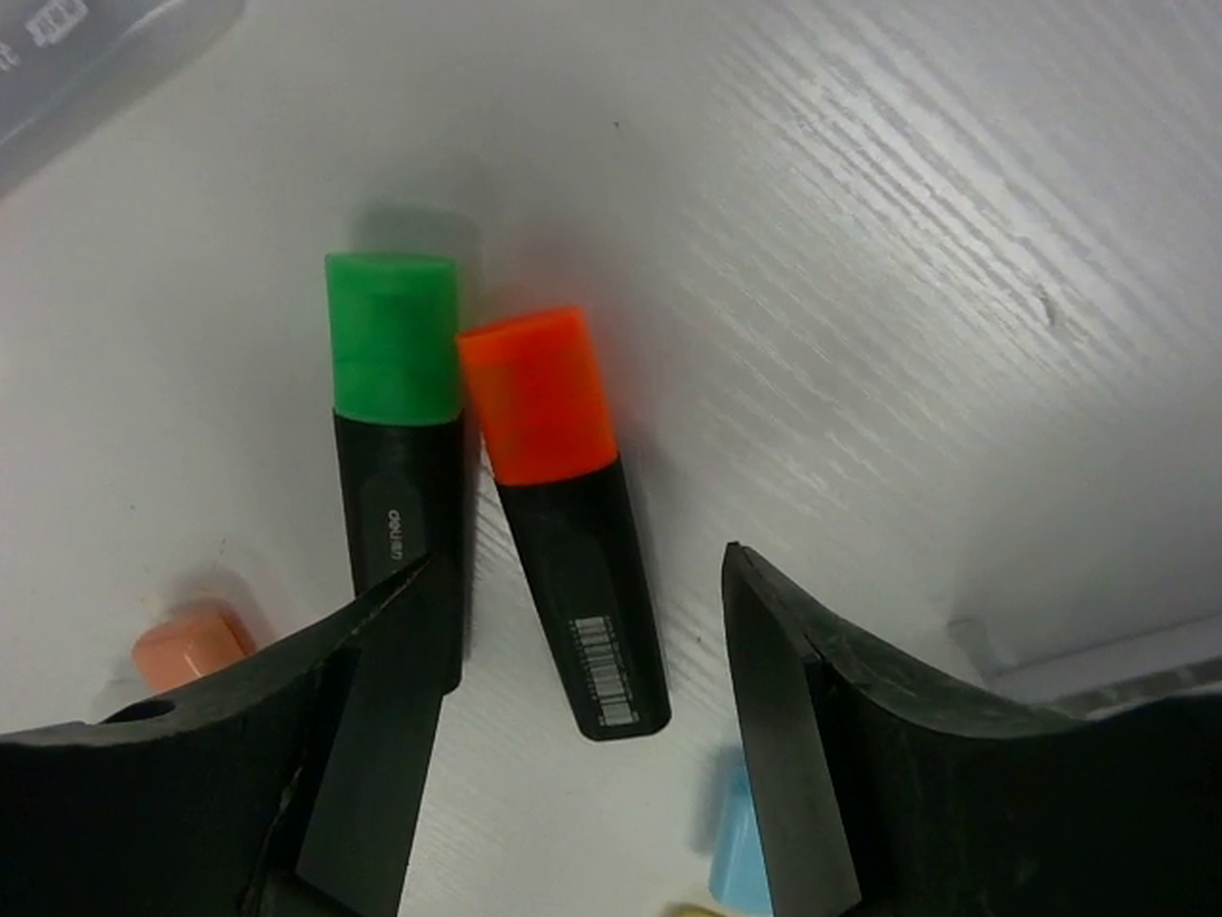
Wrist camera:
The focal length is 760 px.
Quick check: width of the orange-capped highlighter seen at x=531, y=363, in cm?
about 2.6 cm
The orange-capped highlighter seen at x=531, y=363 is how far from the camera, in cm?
about 15.3 cm
